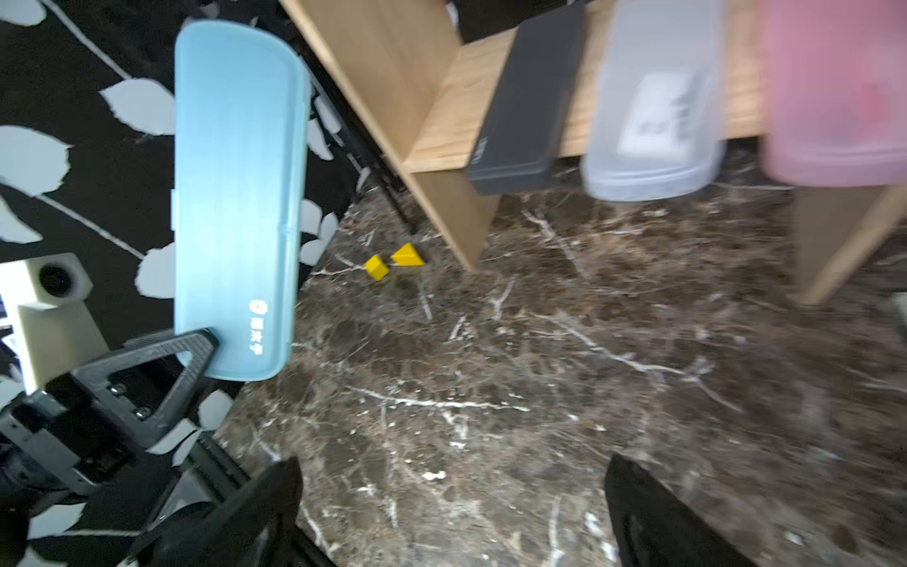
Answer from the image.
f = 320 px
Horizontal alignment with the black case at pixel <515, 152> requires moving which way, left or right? Right.
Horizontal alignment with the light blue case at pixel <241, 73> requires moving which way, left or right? Left.
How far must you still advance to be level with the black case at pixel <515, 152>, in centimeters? Approximately 20.2 cm.
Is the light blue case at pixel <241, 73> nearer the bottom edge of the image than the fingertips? No.
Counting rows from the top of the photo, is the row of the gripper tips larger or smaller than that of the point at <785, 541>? Smaller.
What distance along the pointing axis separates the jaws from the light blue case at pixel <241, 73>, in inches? Approximately 6.4 in.
